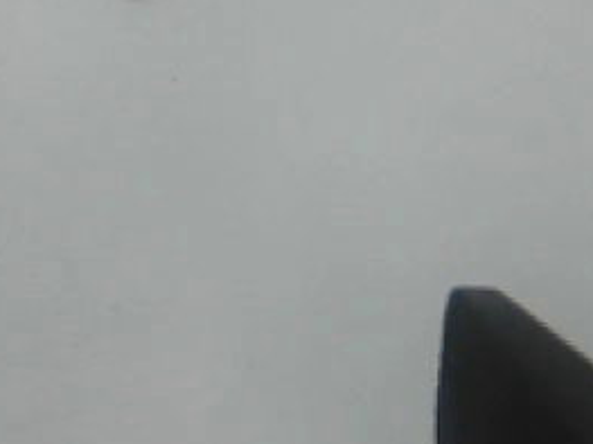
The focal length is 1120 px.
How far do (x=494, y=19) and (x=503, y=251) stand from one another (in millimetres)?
121

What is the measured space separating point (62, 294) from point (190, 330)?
4.9cm

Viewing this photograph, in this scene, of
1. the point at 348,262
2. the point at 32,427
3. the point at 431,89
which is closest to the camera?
the point at 32,427

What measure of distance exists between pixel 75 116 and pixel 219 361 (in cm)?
12.5

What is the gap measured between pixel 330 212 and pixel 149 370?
9.3cm

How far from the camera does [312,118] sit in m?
0.461

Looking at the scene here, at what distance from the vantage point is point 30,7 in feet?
1.605

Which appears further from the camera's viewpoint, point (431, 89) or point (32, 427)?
point (431, 89)

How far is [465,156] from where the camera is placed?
0.454m

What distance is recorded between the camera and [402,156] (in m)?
0.452

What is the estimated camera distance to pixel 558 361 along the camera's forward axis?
0.350ft

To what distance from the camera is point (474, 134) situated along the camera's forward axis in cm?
46.1

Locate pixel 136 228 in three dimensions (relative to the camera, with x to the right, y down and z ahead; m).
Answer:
(-0.060, 0.003, 0.425)

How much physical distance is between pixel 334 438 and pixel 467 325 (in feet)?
0.892

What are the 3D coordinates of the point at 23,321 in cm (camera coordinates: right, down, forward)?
(-9.7, 3.6, 40.1)

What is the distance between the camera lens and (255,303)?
1.346 ft

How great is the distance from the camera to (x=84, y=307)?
15.95 inches

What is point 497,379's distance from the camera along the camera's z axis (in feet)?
0.361

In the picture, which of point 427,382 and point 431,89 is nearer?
point 427,382

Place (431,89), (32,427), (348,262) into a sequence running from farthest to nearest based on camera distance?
1. (431,89)
2. (348,262)
3. (32,427)

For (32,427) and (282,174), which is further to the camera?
(282,174)

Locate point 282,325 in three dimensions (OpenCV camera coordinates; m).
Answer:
(-0.005, 0.036, 0.406)

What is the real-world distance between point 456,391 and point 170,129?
0.343 meters
